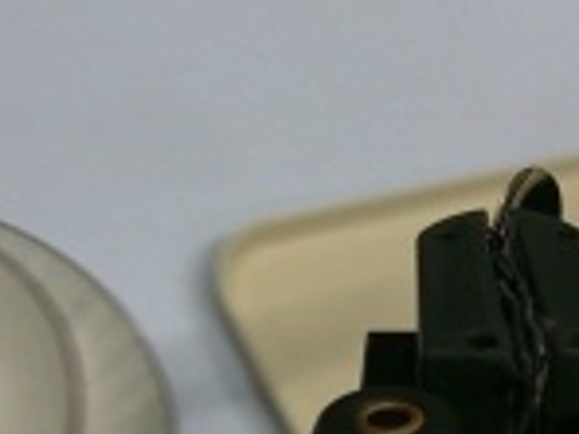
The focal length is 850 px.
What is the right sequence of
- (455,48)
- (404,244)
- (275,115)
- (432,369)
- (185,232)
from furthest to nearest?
1. (455,48)
2. (275,115)
3. (404,244)
4. (185,232)
5. (432,369)

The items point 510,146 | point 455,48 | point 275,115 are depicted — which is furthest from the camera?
point 455,48

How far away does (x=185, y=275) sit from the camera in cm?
34.6

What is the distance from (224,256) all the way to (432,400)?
10.77 inches

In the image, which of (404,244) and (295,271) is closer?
(295,271)

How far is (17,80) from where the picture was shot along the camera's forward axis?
0.387 metres

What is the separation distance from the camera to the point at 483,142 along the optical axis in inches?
18.33

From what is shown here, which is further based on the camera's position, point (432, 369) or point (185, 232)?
point (185, 232)

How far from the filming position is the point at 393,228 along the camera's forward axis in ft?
1.302

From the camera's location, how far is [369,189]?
41.2 centimetres

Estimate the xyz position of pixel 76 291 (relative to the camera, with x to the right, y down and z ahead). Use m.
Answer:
(-0.071, 0.026, 0.302)

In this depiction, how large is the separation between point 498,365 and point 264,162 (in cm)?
32.5

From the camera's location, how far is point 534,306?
9.1cm

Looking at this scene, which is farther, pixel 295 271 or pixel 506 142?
pixel 506 142

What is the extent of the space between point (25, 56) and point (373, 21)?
20.3 cm

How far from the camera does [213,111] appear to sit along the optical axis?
413 mm

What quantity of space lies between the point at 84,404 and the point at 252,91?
0.664 feet

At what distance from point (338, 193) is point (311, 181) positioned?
0.014m

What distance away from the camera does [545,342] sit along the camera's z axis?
83 mm

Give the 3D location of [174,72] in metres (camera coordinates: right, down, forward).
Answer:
(-0.053, -0.069, 0.421)

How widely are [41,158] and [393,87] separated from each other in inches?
7.74

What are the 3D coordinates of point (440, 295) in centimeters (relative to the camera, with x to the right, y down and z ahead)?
(1.7, 0.9, 9.5)

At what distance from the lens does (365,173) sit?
418 mm
